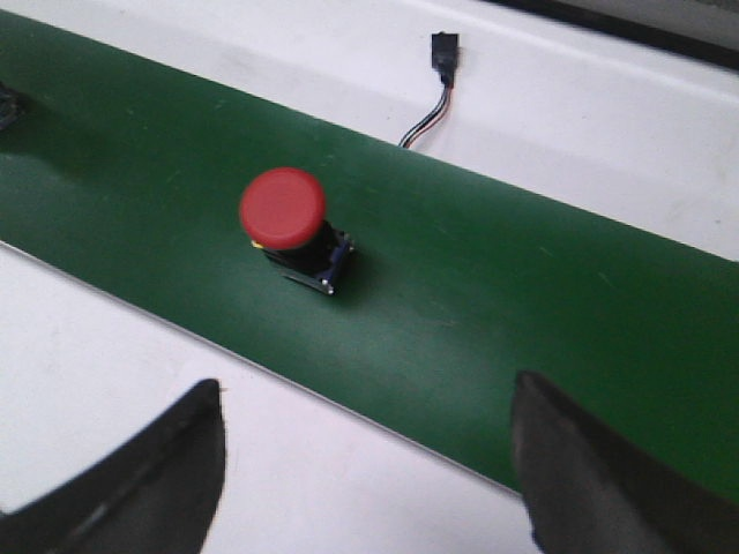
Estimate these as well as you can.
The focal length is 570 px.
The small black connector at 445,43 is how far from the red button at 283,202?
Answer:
24.4 centimetres or so.
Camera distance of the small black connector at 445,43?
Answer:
The small black connector at 445,43 sits about 41.4 centimetres away.
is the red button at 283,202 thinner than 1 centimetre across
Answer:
no
